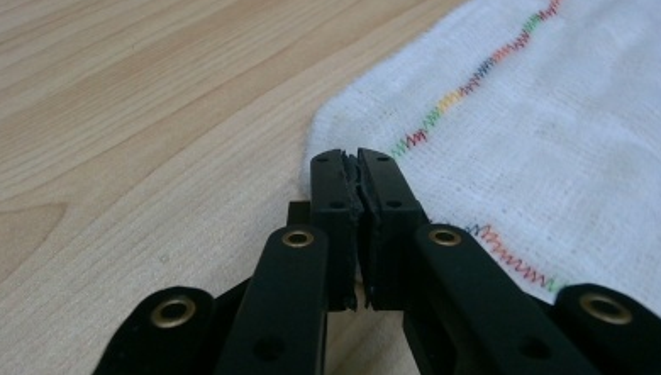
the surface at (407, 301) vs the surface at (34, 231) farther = the surface at (34, 231)
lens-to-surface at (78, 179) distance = 11.1 centimeters
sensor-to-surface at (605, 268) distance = 11.0 centimeters
